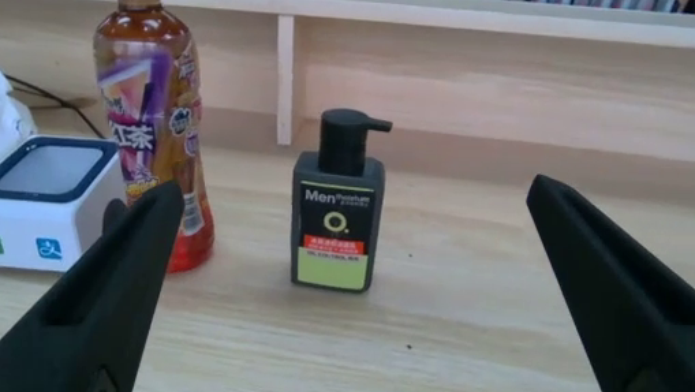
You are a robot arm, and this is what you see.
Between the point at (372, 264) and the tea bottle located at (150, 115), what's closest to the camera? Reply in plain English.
Measured from the camera, the closer of the point at (372, 264) and the tea bottle located at (150, 115) is the tea bottle located at (150, 115).
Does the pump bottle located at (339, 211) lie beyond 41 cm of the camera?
No.
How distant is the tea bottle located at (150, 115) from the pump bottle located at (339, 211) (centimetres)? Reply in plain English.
The tea bottle located at (150, 115) lies at a distance from the pump bottle located at (339, 211) of about 13.8 cm.
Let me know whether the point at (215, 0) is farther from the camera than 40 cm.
Yes.
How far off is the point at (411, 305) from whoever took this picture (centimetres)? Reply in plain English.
From where the picture was taken, the point at (411, 305) is about 34.1 cm away.
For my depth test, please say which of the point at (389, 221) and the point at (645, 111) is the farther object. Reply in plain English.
Out of the point at (389, 221) and the point at (645, 111), the one further from the camera is the point at (645, 111).
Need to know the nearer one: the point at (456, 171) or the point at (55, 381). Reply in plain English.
Out of the point at (456, 171) and the point at (55, 381), closest to the camera is the point at (55, 381).
